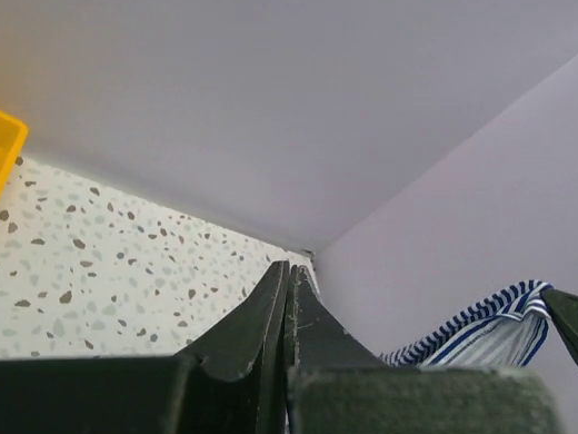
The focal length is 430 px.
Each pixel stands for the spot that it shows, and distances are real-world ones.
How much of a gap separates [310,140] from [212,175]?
0.216 metres

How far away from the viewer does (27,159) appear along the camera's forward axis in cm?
75.8

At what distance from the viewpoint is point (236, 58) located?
28.46 inches

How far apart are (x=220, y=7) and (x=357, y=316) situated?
770 mm

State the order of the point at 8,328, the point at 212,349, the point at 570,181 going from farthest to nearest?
the point at 570,181 > the point at 8,328 > the point at 212,349

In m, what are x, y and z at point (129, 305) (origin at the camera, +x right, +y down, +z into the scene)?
(-0.262, 0.145, 0.731)

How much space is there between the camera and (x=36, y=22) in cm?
62.3

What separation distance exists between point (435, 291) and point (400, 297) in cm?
8.9

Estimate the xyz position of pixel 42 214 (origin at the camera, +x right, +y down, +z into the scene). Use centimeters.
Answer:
(-39.8, -0.5, 72.0)

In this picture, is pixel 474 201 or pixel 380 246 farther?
pixel 380 246

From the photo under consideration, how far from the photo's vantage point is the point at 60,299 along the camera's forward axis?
65.7 cm

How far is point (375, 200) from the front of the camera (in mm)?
1122

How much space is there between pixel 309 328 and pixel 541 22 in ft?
3.074

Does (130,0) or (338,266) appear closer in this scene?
(130,0)

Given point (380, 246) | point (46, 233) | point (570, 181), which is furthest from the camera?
point (380, 246)

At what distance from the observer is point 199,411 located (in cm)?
4.3

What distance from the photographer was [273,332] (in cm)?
9.0

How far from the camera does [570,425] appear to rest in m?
0.669

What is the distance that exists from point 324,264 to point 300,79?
0.599 meters

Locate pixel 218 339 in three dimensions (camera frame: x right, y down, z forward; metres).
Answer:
(-0.014, 0.024, 0.086)

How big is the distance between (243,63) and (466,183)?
0.579 m

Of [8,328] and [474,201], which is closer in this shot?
[8,328]

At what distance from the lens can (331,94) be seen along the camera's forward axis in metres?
0.822
